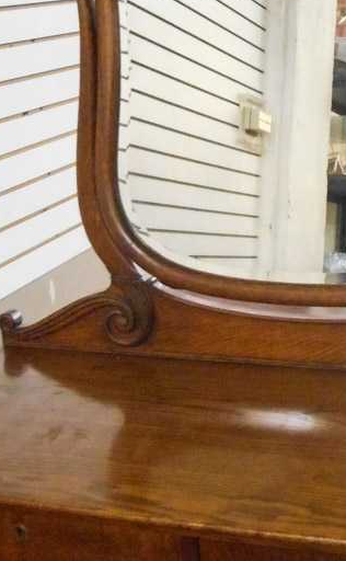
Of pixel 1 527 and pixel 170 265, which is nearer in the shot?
pixel 1 527

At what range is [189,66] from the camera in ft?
5.19

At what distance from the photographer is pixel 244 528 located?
3.25 feet

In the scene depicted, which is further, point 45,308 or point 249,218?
point 45,308

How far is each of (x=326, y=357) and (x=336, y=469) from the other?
0.32 m

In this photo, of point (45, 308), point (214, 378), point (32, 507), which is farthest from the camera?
point (45, 308)

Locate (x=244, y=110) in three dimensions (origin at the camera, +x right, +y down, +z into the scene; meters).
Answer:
(0.12, -0.29, 1.58)

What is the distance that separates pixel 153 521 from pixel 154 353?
49cm

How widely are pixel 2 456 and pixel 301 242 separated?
1.93 feet

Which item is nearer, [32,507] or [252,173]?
[32,507]

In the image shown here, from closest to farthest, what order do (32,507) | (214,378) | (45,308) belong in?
(32,507) → (214,378) → (45,308)

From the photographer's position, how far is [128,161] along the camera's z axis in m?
1.53

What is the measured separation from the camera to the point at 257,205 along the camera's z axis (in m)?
1.55

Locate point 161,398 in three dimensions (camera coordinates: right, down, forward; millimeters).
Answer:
(-17, 177, 1358)

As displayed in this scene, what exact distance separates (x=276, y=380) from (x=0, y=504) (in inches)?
18.8

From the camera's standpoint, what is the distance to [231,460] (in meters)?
1.15

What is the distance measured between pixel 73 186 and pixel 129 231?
66 cm

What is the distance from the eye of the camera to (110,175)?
1.48 meters

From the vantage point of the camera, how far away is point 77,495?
3.57 feet

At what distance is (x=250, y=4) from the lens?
1.58 m

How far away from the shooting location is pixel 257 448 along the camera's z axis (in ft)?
3.86

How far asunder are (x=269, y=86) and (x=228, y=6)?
16 centimetres

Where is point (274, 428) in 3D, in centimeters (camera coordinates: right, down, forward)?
(14, 20, 123)
